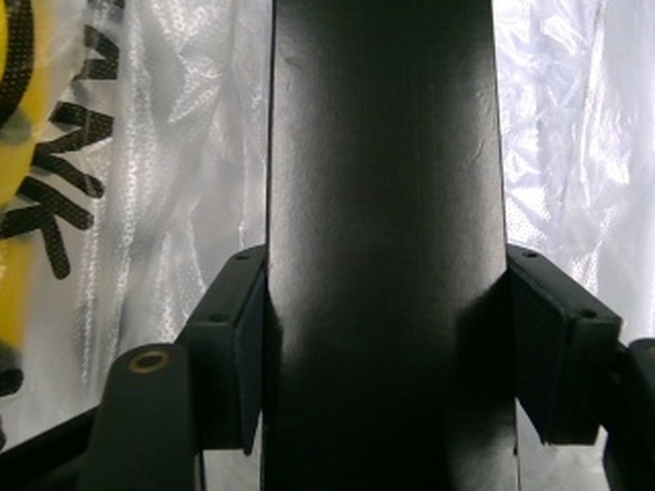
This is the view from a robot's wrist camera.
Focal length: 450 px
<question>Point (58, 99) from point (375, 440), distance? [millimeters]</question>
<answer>118 mm.</answer>
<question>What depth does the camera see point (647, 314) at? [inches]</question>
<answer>5.9 in.</answer>
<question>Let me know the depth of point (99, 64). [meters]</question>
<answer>0.120 m.</answer>
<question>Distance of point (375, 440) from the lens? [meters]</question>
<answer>0.079 m.</answer>
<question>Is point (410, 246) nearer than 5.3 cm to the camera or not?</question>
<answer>No.</answer>
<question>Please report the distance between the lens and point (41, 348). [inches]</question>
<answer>4.6 in.</answer>
